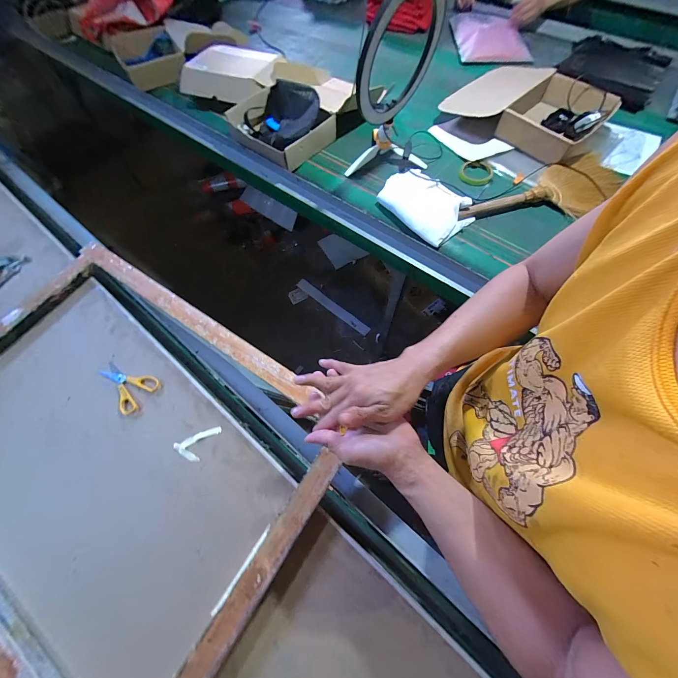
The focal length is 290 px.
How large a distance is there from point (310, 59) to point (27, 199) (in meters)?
1.00

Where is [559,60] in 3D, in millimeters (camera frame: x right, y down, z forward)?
(814, -1029, 1064)

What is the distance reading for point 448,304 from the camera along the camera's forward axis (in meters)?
1.44

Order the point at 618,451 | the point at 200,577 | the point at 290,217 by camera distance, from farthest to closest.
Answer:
the point at 290,217, the point at 200,577, the point at 618,451

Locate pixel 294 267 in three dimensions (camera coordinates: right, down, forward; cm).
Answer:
(-27.6, -44.8, 180.1)

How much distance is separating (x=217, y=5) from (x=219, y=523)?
1.71m

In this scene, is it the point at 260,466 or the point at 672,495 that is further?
the point at 260,466

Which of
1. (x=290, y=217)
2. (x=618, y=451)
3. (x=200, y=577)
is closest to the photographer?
(x=618, y=451)

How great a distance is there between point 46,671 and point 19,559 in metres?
0.15

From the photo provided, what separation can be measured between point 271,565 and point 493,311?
46.6cm

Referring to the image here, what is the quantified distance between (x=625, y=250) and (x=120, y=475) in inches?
27.65

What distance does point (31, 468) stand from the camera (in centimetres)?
47.4

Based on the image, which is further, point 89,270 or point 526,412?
point 89,270

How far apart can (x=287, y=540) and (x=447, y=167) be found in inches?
37.78

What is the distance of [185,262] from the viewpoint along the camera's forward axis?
1640 mm

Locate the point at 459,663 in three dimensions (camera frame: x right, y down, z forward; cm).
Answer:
(15.7, 42.4, 37.6)

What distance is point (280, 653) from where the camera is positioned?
1.264ft

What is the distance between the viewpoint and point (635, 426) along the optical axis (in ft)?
0.59

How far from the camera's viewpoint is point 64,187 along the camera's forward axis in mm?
1757

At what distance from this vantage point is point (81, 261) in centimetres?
63.5

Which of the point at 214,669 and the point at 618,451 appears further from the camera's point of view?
the point at 214,669

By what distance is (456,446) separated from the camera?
41.9 centimetres

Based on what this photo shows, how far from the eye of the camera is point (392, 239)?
72.2 centimetres
